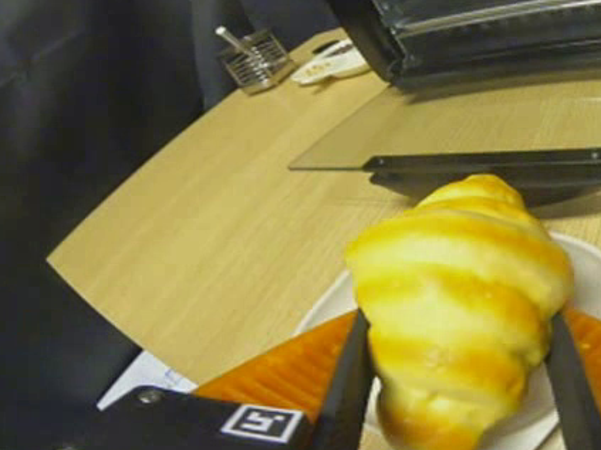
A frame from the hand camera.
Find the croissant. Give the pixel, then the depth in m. (456,313), 0.115 m
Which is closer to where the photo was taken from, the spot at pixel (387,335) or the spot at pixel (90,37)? spot at pixel (387,335)
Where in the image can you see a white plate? (598,286)
